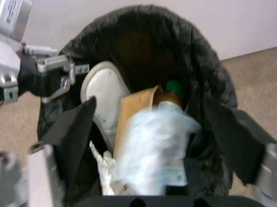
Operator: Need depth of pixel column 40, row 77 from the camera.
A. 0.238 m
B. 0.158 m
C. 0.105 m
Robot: B
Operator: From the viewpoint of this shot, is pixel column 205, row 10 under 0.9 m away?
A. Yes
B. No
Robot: A
